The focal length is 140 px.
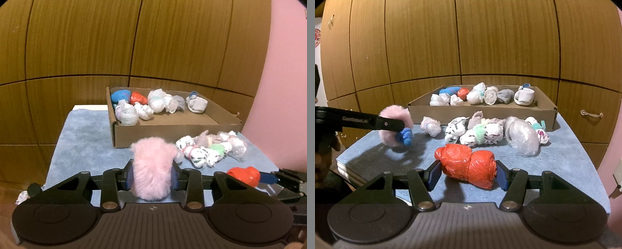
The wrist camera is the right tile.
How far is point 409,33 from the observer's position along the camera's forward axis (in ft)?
1.171

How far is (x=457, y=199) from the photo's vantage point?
0.134 metres

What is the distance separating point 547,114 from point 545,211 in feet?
0.643

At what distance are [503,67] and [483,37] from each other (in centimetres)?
10.5

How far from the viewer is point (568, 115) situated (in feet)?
1.218

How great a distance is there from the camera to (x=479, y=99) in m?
0.346

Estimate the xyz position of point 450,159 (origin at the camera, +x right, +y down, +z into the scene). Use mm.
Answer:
(-13, 30, 123)

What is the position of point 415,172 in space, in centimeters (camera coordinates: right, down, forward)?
(-3.3, 3.2, 8.8)

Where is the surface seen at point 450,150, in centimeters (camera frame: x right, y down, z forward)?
(-1.3, 2.4, 12.9)

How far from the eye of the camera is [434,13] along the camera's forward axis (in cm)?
31.3

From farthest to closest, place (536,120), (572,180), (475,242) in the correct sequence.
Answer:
1. (536,120)
2. (572,180)
3. (475,242)

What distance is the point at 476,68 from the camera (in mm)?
386

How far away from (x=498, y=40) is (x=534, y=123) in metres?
0.271

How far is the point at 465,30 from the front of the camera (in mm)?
332

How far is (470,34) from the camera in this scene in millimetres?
336

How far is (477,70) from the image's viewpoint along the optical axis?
0.388 meters

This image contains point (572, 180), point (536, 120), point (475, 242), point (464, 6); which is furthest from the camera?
point (464, 6)

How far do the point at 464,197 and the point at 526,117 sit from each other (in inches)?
6.19

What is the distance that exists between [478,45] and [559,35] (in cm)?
25.6

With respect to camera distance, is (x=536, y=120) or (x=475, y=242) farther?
(x=536, y=120)

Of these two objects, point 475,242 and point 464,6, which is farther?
point 464,6

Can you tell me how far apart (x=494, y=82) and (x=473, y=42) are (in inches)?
5.28

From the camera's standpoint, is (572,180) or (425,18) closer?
(572,180)
